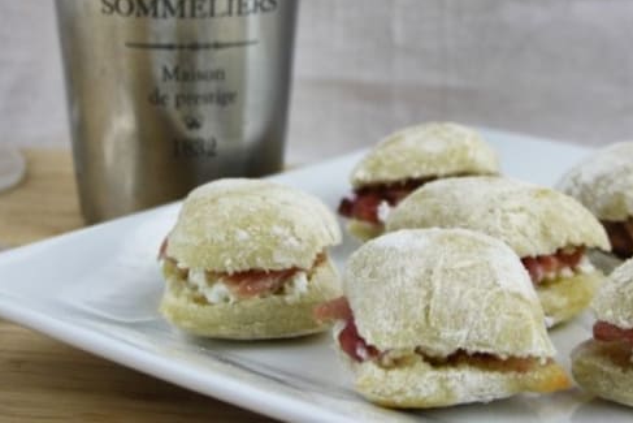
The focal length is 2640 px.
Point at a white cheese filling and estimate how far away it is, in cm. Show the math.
Position in the image: (225, 296)
Edge pixels: (185, 283), (307, 288)
Size in pixels = √((307 − 185)² + (288 − 283)²) = 122 px
True size ≈ 3.3 cm
Depth = focal length × true size / size in pixels = 2640 × 3.3 / 122 = 71.4 cm
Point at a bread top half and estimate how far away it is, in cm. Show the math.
Position in the image: (502, 212)
Edge pixels: (403, 199), (603, 228)
Size in pixels = √((603 − 403)² + (228 − 199)²) = 202 px
True size ≈ 5.6 cm
Depth = focal length × true size / size in pixels = 2640 × 5.6 / 202 = 73.2 cm
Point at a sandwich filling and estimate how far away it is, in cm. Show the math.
Position in the image: (408, 357)
Edge pixels: (315, 315), (564, 385)
Size in pixels = √((564 − 315)² + (385 − 315)²) = 259 px
True size ≈ 6.6 cm
Depth = focal length × true size / size in pixels = 2640 × 6.6 / 259 = 67.3 cm
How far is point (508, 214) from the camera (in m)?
0.73
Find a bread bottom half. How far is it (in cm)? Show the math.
Position in the image: (449, 382)
Edge pixels: (355, 384), (568, 382)
Size in pixels = √((568 − 355)² + (384 − 382)²) = 213 px
True size ≈ 5.3 cm
Depth = focal length × true size / size in pixels = 2640 × 5.3 / 213 = 65.7 cm
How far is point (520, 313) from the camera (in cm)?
65.8
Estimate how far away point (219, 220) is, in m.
0.72
